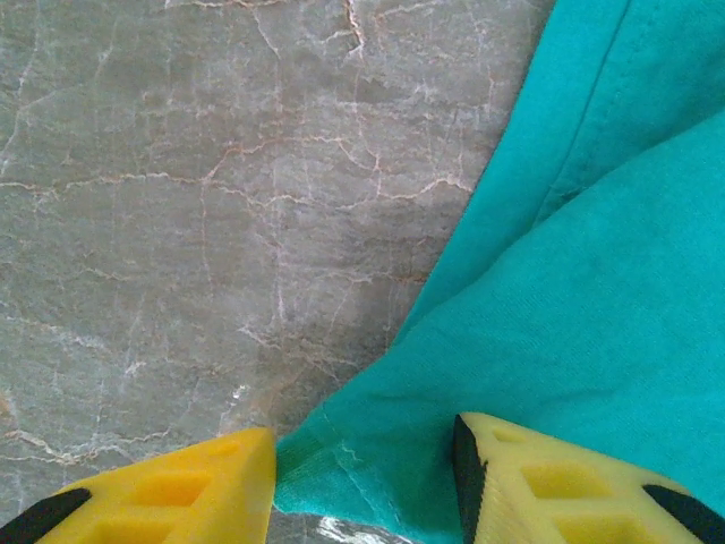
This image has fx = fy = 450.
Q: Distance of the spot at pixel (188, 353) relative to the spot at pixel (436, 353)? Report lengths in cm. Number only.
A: 6.3
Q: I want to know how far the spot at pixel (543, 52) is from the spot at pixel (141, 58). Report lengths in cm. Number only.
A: 9.6
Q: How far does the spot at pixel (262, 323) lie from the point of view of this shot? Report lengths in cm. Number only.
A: 11.1
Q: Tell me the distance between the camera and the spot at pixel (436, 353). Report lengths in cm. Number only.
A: 9.6
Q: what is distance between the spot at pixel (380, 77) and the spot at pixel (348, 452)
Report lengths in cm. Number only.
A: 8.6
